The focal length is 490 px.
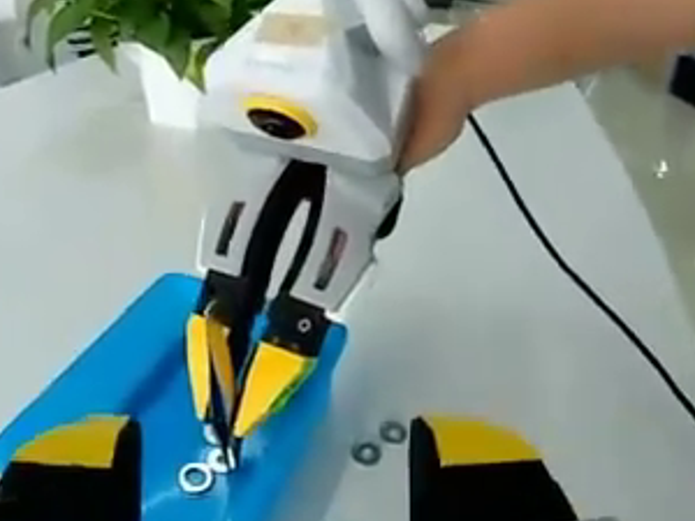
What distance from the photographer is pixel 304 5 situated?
0.513 ft

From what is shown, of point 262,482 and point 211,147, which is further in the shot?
point 211,147

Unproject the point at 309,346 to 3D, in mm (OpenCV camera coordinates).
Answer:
(-15, 35, 199)

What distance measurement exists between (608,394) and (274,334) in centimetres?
24.0

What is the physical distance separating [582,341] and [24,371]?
0.40 meters

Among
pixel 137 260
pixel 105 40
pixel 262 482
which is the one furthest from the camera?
pixel 105 40

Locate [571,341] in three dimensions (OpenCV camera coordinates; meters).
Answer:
(0.169, 0.064, 0.340)

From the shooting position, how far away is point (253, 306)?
8.68 inches

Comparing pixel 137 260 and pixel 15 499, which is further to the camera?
pixel 137 260

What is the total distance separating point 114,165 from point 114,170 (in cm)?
1.2

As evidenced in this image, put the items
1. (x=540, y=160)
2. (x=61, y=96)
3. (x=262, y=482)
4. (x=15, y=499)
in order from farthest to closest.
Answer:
(x=61, y=96)
(x=540, y=160)
(x=262, y=482)
(x=15, y=499)

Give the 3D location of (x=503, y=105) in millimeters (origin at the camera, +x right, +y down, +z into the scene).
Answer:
(284, -265, 808)

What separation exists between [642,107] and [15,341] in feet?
15.36

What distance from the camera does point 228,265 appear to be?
21.1cm

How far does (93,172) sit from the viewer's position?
1.687ft

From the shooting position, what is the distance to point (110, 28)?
51.3cm

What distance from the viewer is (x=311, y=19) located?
15.3 centimetres

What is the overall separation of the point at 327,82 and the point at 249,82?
0.03 meters

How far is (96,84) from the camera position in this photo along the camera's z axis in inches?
32.48

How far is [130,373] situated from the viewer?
0.879 feet

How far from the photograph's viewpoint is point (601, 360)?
32.3cm

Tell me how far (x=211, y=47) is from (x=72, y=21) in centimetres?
17.1

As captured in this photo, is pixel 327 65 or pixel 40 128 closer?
pixel 327 65
